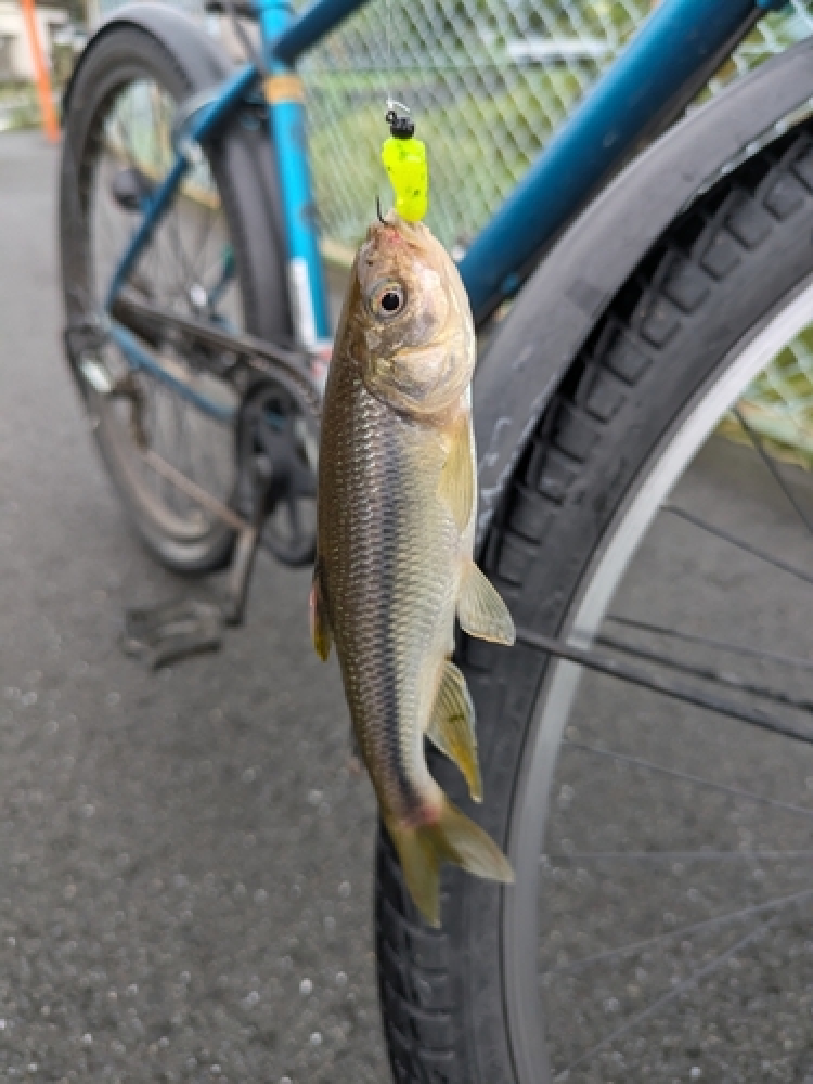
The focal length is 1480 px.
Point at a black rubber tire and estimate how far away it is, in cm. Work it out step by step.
Location: (241, 220)
Edges: (150, 33), (194, 571)
Span in pixels = sqrt((194 - 150)^2 + (571 - 33)^2) = 540 px
Real span ≈ 54.9 cm
Distance = focal length * real span / span in pixels = 1480 * 54.9 / 540 = 150.5 cm
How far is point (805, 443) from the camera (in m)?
1.974
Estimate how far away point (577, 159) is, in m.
1.075
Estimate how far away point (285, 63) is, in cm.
138.1
